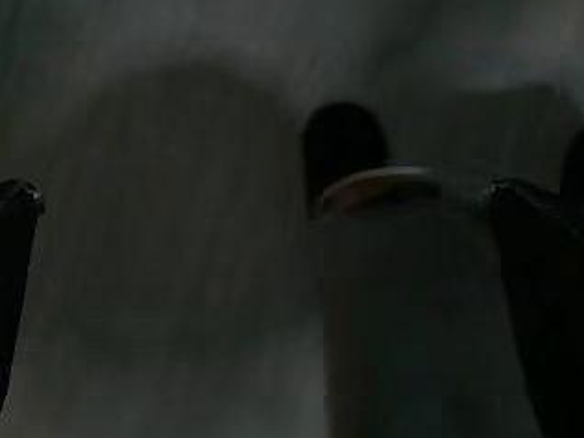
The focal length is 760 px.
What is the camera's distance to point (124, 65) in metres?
0.591

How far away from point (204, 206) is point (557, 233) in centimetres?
52.8

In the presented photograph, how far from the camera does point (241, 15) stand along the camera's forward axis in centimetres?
58.3

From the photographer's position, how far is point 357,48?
58.9 centimetres

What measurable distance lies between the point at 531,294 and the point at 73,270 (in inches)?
22.30

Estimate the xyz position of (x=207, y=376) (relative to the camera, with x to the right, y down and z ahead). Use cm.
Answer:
(-7.1, 12.9, 64.2)

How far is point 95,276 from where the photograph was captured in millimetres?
627

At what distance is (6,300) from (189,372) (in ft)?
1.837

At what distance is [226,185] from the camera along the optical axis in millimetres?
611

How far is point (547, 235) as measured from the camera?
0.099 m

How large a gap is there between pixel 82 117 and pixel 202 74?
0.106 meters

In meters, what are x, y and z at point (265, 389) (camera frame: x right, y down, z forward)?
(-0.023, 0.139, 0.643)

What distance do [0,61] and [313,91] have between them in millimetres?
258

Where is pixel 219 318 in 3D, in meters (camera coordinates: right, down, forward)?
(-0.061, 0.081, 0.632)

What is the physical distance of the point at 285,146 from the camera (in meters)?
0.604

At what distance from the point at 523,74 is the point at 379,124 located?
11.6 centimetres

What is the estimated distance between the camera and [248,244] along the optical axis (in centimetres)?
62.0

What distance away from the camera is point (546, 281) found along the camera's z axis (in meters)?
0.100
